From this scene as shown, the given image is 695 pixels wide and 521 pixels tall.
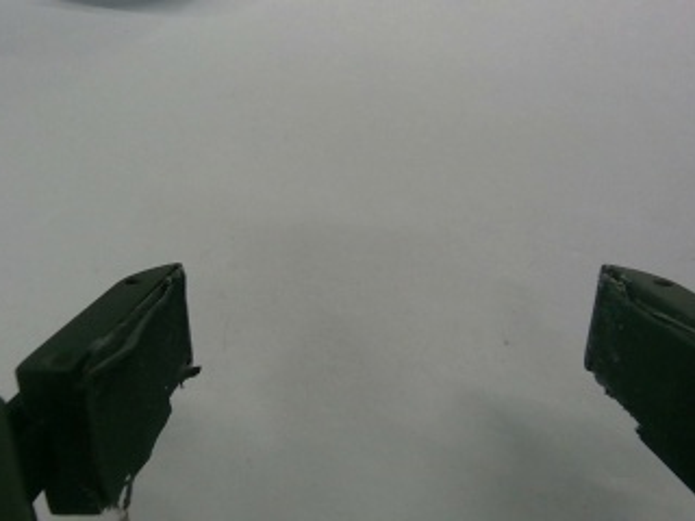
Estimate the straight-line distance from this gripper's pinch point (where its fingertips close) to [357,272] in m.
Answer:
0.038

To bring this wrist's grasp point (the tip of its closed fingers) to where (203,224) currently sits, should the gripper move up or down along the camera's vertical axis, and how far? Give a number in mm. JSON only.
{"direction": "up", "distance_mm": 21}

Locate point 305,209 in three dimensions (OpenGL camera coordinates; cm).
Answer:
(-1.5, 1.8, -16.7)

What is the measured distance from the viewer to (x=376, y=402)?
0.125 meters

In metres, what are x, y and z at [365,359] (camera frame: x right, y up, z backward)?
(0.005, -0.028, -0.133)

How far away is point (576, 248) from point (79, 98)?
218 millimetres

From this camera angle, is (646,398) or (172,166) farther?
(172,166)

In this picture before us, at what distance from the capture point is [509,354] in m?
0.132

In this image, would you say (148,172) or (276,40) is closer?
(148,172)

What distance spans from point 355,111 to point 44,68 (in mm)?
159

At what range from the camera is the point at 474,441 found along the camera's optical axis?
11.9cm

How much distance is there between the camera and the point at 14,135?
0.197 meters

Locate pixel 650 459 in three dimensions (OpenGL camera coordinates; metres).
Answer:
(0.075, -0.049, -0.115)

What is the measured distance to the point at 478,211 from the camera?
163 mm

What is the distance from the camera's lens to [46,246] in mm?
159

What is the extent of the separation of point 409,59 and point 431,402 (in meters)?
0.166

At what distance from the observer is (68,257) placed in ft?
0.511

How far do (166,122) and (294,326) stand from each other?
0.117 metres

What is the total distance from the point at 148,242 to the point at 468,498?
0.124 metres

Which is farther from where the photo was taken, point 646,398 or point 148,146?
point 148,146

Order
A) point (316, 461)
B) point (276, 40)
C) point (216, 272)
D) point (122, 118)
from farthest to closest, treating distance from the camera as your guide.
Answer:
point (276, 40), point (122, 118), point (216, 272), point (316, 461)

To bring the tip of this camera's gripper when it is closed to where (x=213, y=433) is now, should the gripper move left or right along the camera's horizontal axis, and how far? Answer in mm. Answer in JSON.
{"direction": "left", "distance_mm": 43}

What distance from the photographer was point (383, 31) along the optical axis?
9.53 inches

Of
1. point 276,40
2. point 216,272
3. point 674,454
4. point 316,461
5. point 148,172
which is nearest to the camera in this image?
point 674,454

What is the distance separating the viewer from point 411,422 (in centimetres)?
12.2

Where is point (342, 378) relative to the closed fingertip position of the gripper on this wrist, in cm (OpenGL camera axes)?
(-1.0, -2.4, -1.7)

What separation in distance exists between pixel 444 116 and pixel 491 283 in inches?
3.29
